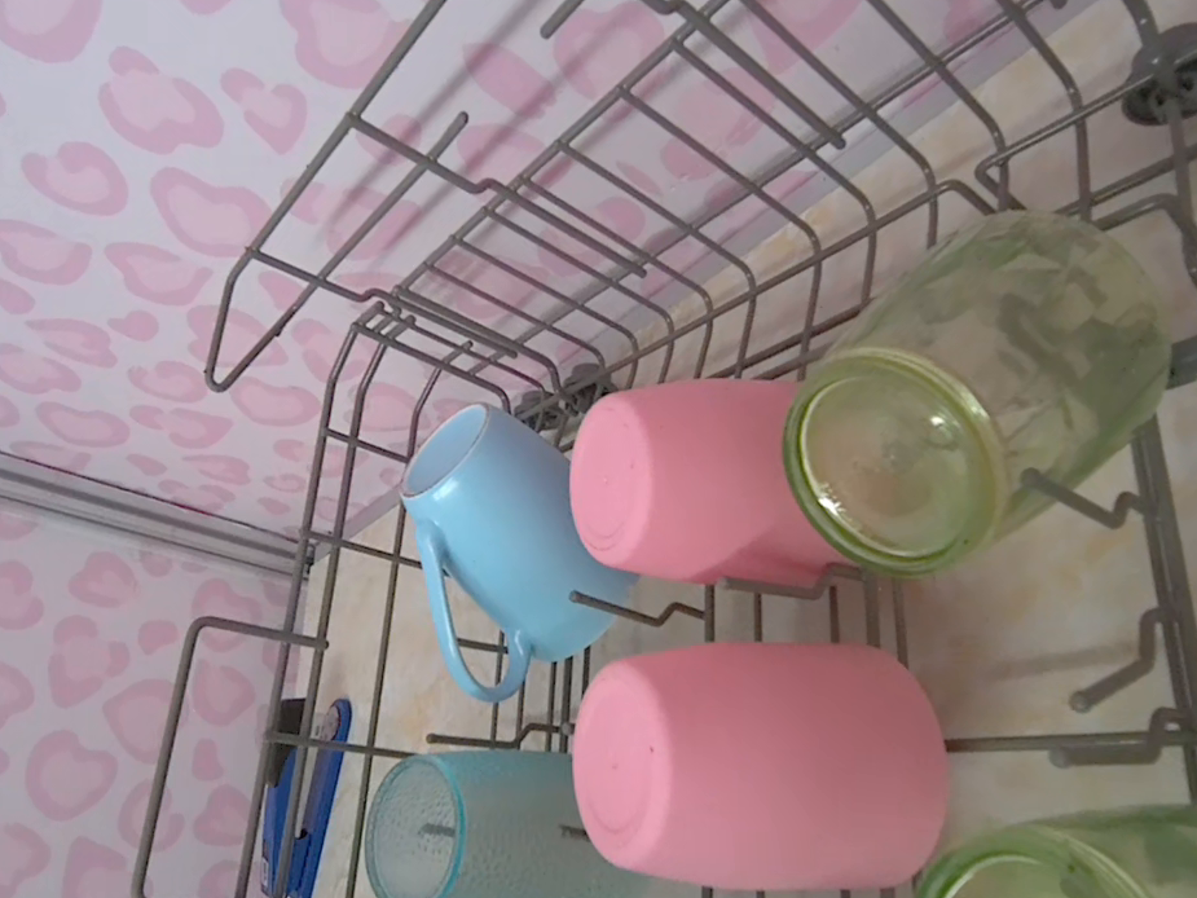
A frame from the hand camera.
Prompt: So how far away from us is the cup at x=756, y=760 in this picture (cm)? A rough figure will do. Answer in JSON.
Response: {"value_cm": 25}

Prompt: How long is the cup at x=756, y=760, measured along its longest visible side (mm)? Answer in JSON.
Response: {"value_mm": 120}

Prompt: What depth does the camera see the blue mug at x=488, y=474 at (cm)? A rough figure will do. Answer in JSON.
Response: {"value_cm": 39}

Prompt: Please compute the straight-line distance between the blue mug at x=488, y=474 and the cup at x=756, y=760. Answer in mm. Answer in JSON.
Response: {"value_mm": 178}

